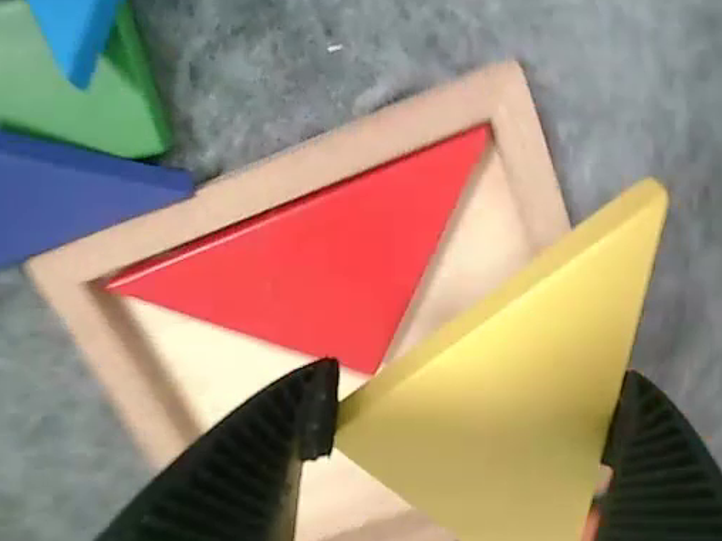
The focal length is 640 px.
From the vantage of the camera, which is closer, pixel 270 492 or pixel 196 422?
pixel 270 492

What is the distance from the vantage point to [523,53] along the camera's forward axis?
16.6 centimetres

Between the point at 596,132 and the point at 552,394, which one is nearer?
the point at 552,394

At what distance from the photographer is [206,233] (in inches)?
6.57

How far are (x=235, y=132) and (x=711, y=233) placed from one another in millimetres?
140

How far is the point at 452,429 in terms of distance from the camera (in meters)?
0.118

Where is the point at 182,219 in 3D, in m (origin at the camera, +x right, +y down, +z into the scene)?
(-0.044, -0.013, 0.162)

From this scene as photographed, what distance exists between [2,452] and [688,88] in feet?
0.717

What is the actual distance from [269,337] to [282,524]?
0.088 metres

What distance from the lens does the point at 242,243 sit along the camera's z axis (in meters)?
0.169

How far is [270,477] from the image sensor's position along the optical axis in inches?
3.82

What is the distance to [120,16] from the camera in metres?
0.147

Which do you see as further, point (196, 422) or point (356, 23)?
point (196, 422)

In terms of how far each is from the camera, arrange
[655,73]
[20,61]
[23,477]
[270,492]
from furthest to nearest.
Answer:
[23,477], [655,73], [20,61], [270,492]

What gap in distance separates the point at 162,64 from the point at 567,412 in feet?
0.403

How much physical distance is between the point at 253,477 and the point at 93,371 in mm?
107

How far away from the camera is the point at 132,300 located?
6.88 inches

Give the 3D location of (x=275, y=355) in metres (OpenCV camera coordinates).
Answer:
(-0.024, 0.024, 0.184)

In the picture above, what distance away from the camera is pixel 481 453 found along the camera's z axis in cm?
12.1

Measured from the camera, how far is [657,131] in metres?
0.176

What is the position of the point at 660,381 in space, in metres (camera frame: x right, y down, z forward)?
(0.097, 0.036, 0.206)

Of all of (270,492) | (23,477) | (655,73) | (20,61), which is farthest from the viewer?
(23,477)

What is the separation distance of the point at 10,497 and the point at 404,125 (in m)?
0.160
